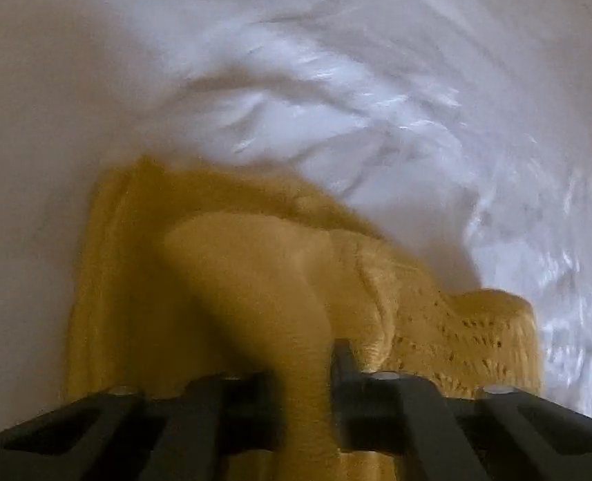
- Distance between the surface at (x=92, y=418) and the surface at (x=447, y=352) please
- 144 mm
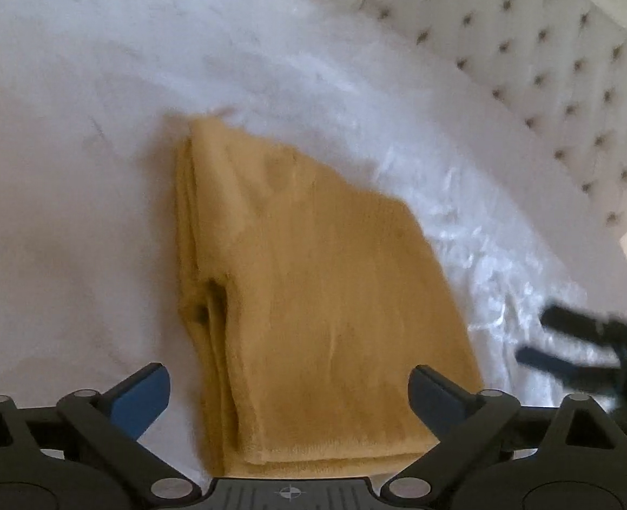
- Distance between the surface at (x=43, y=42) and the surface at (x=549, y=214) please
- 955 mm
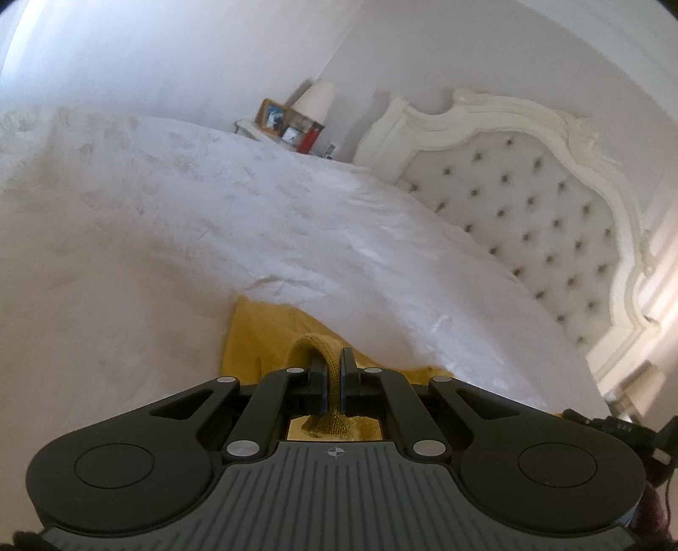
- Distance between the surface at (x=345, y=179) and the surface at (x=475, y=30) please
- 1137 mm
